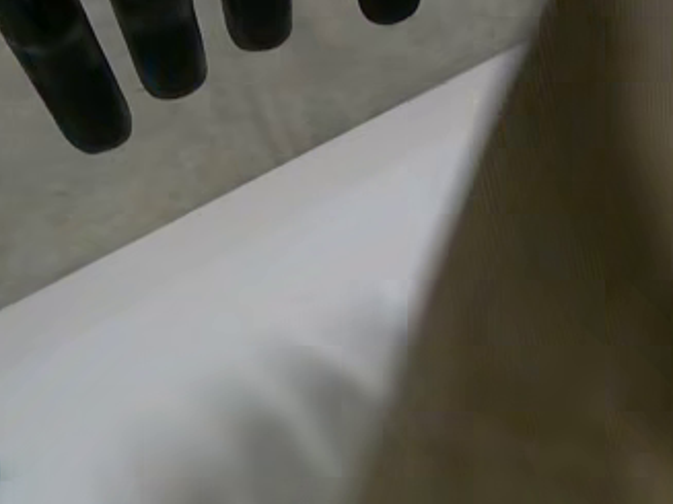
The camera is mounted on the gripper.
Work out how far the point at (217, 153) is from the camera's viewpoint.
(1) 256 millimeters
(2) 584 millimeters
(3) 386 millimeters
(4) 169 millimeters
(2)
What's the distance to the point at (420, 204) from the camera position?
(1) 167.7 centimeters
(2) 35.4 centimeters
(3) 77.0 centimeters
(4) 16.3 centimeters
(2)
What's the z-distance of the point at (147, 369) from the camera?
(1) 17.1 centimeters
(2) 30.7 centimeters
(2)
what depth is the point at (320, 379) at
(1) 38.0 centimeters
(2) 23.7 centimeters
(2)
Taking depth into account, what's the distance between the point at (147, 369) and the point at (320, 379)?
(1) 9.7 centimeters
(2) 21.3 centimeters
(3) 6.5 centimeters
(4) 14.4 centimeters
(1)
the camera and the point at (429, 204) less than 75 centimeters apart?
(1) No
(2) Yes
(2)
